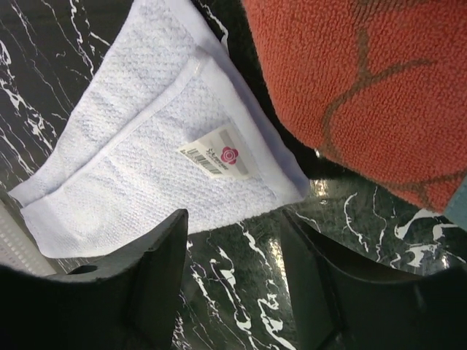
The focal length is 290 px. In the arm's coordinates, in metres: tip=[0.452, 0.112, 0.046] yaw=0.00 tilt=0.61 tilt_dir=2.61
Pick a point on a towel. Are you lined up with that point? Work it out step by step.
Towel: at (168, 87)
Going straight down, the gripper lands at: (254, 191)
Error right in the image: about -0.062 m
Error up in the image: about 0.051 m
Image right, in the arm's axes = (cos(yaw), sin(yaw)) = (cos(0.00), sin(0.00)) = (1.000, 0.000)
Image up, in the arm's axes = (-sin(yaw), cos(yaw)) = (0.000, 1.000)
Move = error right * image right + error up * image up = -0.062 * (1.000, 0.000) + 0.051 * (0.000, 1.000) = (-0.062, 0.051) m
Goal = tip + move = (0.452, 0.112) + (-0.062, 0.051) = (0.390, 0.163) m
Length of the move = sqrt((-0.062)^2 + 0.051^2) = 0.080 m
Lined up (within 0.02 m)? 0.080 >= 0.02, so no
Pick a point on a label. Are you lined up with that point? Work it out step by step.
Label: at (220, 153)
Going straight down, the gripper lands at: (254, 191)
Error right in the image: about -0.019 m
Error up in the image: about 0.023 m
Image right, in the arm's axes = (cos(yaw), sin(yaw)) = (cos(0.00), sin(0.00)) = (1.000, 0.000)
Image up, in the arm's axes = (-sin(yaw), cos(yaw)) = (0.000, 1.000)
Move = error right * image right + error up * image up = -0.019 * (1.000, 0.000) + 0.023 * (0.000, 1.000) = (-0.019, 0.023) m
Goal = tip + move = (0.452, 0.112) + (-0.019, 0.023) = (0.433, 0.135) m
Length of the move = sqrt((-0.019)^2 + 0.023^2) = 0.030 m
Lined up (within 0.02 m)? 0.030 >= 0.02, so no
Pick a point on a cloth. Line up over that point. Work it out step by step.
Cloth: at (365, 76)
Going straight down, the gripper lands at: (254, 191)
Error right in the image: about 0.047 m
Error up in the image: about 0.072 m
Image right, in the arm's axes = (cos(yaw), sin(yaw)) = (cos(0.00), sin(0.00)) = (1.000, 0.000)
Image up, in the arm's axes = (-sin(yaw), cos(yaw)) = (0.000, 1.000)
Move = error right * image right + error up * image up = 0.047 * (1.000, 0.000) + 0.072 * (0.000, 1.000) = (0.047, 0.072) m
Goal = tip + move = (0.452, 0.112) + (0.047, 0.072) = (0.499, 0.184) m
Length of the move = sqrt(0.047^2 + 0.072^2) = 0.086 m
Lined up to begin with (within 0.02 m)? 0.086 >= 0.02, so no
